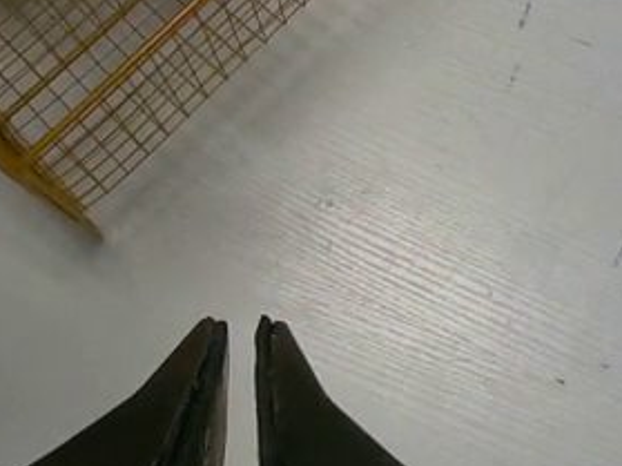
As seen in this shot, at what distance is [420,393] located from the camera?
417mm

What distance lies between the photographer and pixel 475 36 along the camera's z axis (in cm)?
45.9

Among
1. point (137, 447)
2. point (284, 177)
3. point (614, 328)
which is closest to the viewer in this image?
point (137, 447)

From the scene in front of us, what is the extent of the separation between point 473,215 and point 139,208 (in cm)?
17.1

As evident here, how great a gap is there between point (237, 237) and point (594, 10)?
218 millimetres

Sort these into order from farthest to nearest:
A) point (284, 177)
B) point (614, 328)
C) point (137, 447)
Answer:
point (284, 177) > point (614, 328) > point (137, 447)

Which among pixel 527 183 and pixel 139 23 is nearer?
pixel 527 183

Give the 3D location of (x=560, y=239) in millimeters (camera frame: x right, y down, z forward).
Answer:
(121, 3, 429)

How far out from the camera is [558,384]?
41.3 centimetres

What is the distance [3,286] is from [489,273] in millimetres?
248

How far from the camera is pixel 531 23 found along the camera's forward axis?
18.04 inches

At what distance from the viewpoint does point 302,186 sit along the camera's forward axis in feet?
1.472

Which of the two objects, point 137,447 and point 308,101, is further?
point 308,101

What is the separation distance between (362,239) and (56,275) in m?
0.159

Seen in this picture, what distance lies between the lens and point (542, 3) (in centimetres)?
46.0

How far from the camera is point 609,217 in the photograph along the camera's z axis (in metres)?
0.430

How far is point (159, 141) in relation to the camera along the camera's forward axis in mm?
461

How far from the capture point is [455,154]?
1.459 feet

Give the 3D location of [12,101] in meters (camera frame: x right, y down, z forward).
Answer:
(-0.163, -0.072, 0.471)

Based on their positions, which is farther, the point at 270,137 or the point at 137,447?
the point at 270,137

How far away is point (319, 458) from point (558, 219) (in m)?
0.366

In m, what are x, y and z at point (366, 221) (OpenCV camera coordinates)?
(0.028, -0.006, 0.441)

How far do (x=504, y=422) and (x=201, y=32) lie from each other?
0.256m
